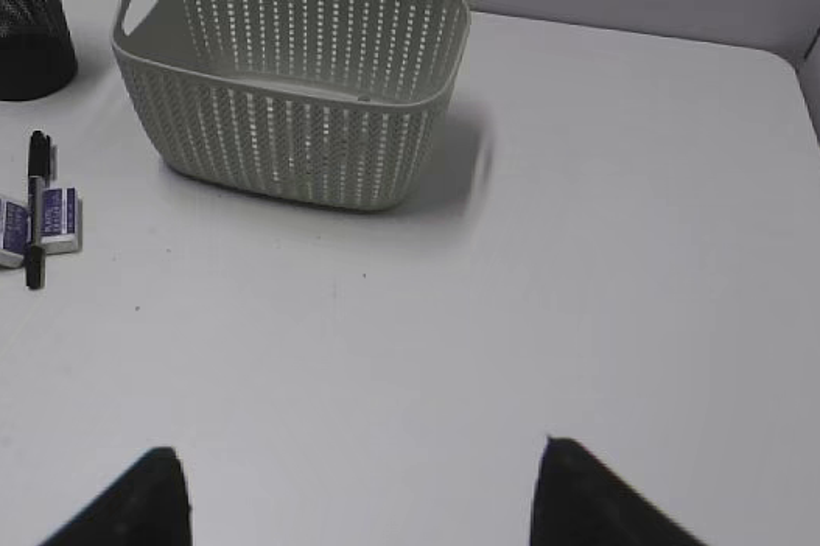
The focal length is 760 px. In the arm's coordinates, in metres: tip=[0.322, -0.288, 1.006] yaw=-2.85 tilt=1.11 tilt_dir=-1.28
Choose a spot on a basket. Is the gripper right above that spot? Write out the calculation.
Basket: at (293, 94)
Where the gripper would land: below the image
Offset right in the image ≈ -0.034 m
Offset up in the image ≈ 0.312 m
Image right, in the arm's axes = (cos(yaw), sin(yaw)) = (cos(-2.85), sin(-2.85)) = (-0.958, -0.287)
Image up, in the arm's axes = (-sin(yaw), cos(yaw)) = (0.287, -0.958)
Move = offset right × image right + offset up × image up = -0.034 × (-0.958, -0.287) + 0.312 × (0.287, -0.958) = (0.122, -0.289) m
Goal = tip + move = (0.322, -0.288) + (0.122, -0.289) = (0.444, -0.577) m
Distance to move = √(0.122² + (-0.289)²) = 0.314 m
Lined up (within 0.02 m)? 0.314 ≥ 0.02, so no
